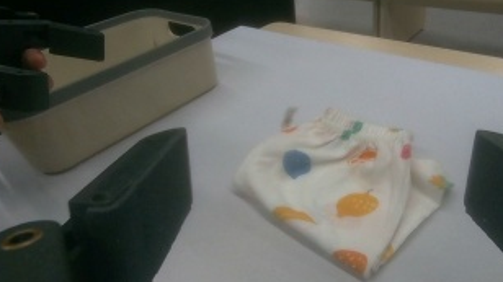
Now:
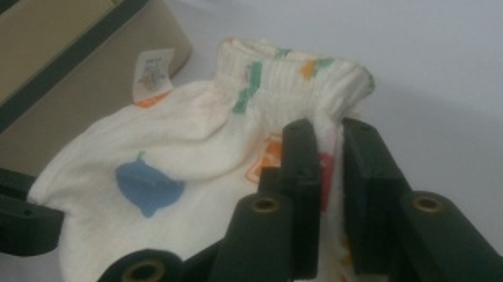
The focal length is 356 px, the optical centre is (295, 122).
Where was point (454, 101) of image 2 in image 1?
[396, 112]
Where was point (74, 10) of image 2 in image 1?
[127, 49]
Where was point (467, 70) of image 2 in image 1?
[403, 100]
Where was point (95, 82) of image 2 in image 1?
[161, 77]
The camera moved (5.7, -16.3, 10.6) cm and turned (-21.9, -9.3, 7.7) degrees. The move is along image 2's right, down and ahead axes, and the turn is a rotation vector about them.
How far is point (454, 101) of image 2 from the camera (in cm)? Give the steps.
In image 1: (396, 112)
Lens distortion: small
Without the rotation = (396, 112) rotated by (21.9, 9.3, -7.7) degrees = (464, -60)
Parallax in y = -60 - 101 = -161 px
Pixels from centre = -60 - 122 = -182 px
Depth = (focal length * move down - pixels from centre * move ahead) / parallax = (356 * (-16.3) - (-182) * 10.6) / (-161) = (-5802.8 - (-1929.2)) / (-161) = -3873.6 / (-161) = 24.1 cm
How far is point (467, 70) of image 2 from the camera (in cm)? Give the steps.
In image 1: (403, 100)
Lens distortion: small
Without the rotation = (403, 100) rotated by (21.9, 9.3, -7.7) degrees = (473, -77)
Parallax in y = -77 - 70 = -147 px
Pixels from centre = -77 - 122 = -199 px
Depth = (focal length * move down - pixels from centre * move ahead) / parallax = (356 * (-16.3) - (-199) * 10.6) / (-147) = (-5802.8 - (-2109.4)) / (-147) = -3693.4 / (-147) = 25.1 cm
